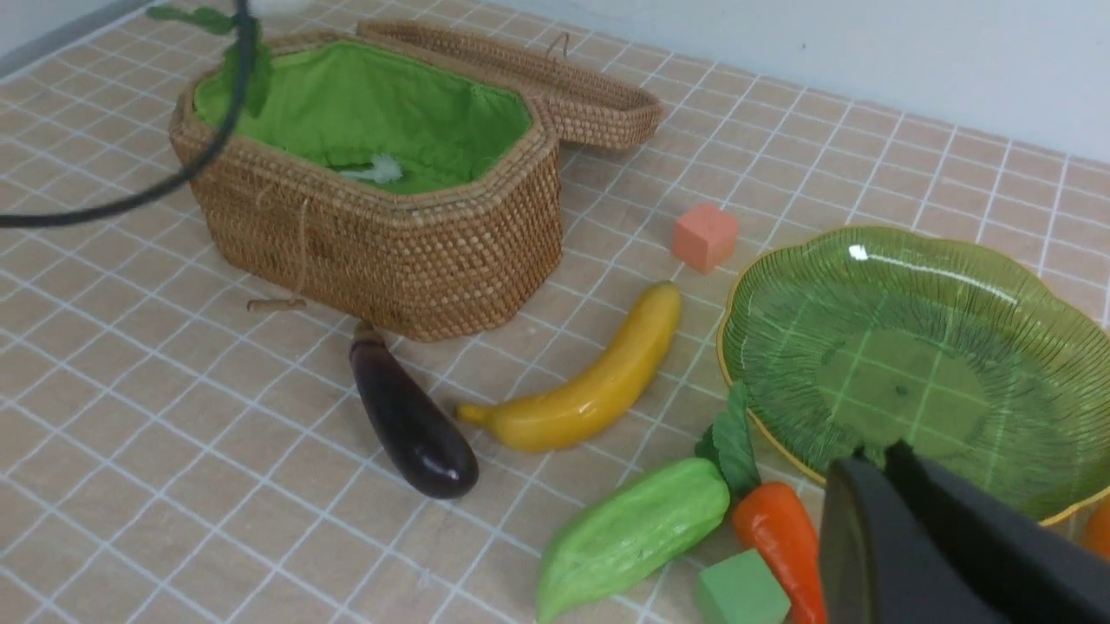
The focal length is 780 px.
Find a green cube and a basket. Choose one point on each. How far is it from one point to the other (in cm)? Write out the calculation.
Green cube: at (741, 596), depth ~ 39.6 cm
Basket: at (607, 113), depth ~ 60.8 cm
Offset across the image ~ 30.5 cm
Depth offset = 60.8 - 39.6 = 21.2 cm
Distance = sqrt(offset across the image**2 + depth offset**2) = sqrt(30.5**2 + 21.2**2) = 37.1 cm
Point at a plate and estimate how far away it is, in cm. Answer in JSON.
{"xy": [896, 336], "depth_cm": 55.4}
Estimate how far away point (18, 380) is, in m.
0.547
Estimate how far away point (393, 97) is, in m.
0.629
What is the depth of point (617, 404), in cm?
49.3
